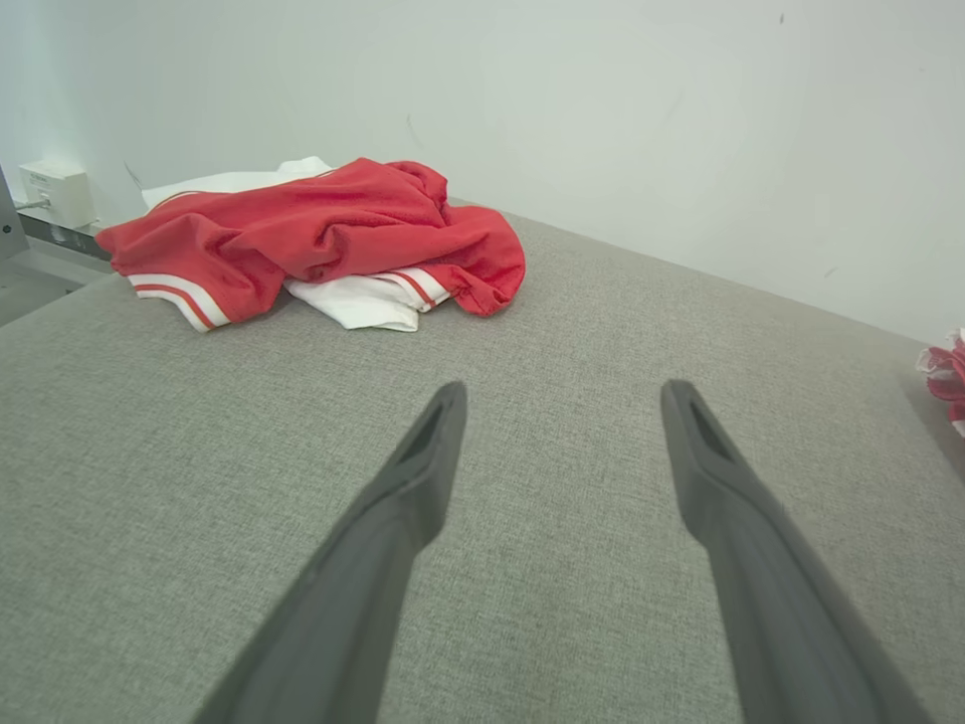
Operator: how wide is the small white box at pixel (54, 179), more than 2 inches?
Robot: Yes
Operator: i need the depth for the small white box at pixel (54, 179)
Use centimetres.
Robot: 71.1 centimetres
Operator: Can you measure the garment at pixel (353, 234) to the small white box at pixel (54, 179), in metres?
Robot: 0.841 metres
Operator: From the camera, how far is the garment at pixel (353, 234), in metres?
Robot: 0.259 metres
